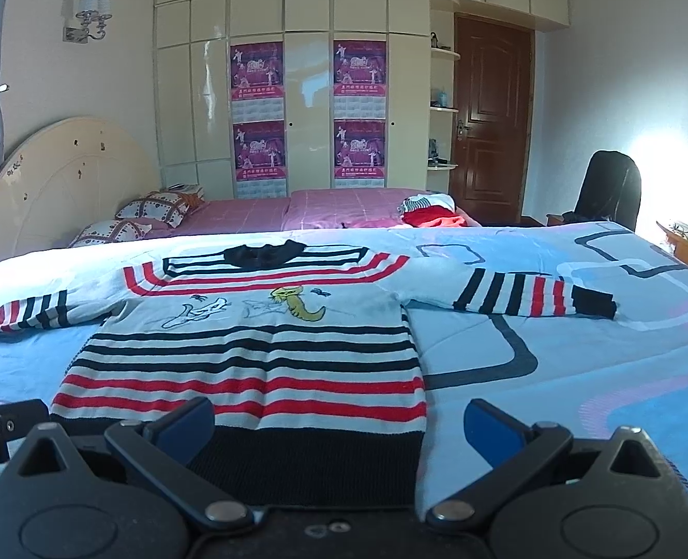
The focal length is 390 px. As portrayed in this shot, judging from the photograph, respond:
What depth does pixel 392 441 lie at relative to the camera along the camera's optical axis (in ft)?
1.033

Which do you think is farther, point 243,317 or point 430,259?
point 430,259

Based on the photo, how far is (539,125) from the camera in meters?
3.357

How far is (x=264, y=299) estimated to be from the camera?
0.572m

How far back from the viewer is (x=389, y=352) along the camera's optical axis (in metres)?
0.441

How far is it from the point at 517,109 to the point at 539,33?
2.974 feet

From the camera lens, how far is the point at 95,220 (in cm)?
172.5

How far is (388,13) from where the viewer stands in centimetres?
243.1

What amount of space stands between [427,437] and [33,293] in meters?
0.753

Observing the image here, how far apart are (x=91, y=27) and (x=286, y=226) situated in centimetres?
155.0

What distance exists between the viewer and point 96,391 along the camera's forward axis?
359mm

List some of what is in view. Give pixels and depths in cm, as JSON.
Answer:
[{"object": "black chair", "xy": [610, 187], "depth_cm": 233.5}]

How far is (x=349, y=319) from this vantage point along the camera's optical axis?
0.507 metres

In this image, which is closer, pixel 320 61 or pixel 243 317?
pixel 243 317

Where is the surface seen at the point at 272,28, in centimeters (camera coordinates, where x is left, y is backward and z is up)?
(52.2, -240.6, 187.8)

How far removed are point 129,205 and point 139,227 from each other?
56.2 centimetres

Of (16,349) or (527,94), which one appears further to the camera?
(527,94)

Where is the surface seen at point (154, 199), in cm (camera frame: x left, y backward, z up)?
(105.7, -196.8, 46.4)
